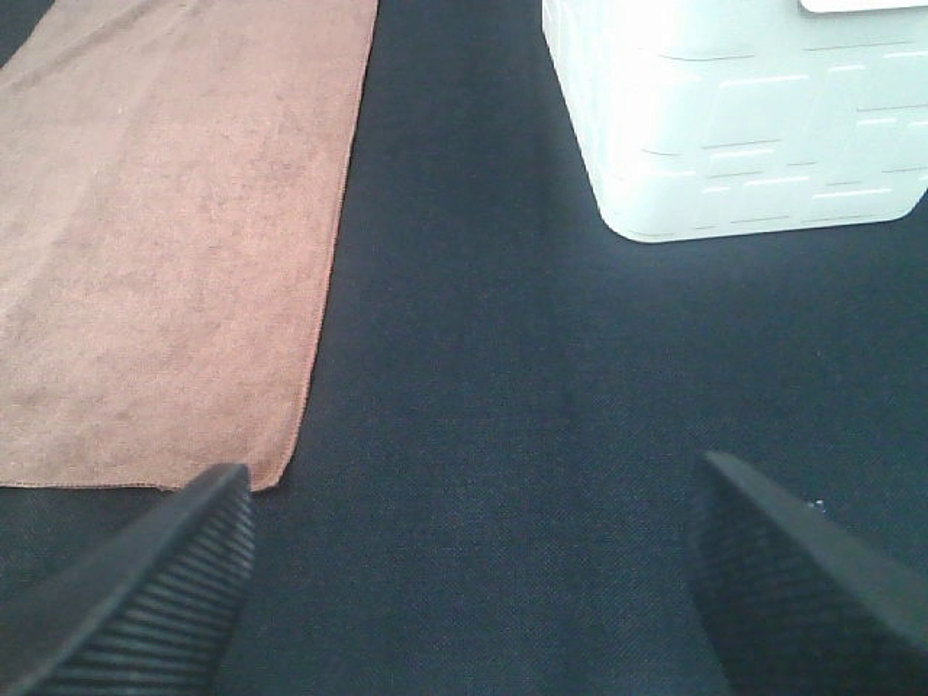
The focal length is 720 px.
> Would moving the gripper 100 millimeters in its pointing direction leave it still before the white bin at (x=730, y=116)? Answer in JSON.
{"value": true}
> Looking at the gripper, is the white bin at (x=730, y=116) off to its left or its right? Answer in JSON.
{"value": "right"}
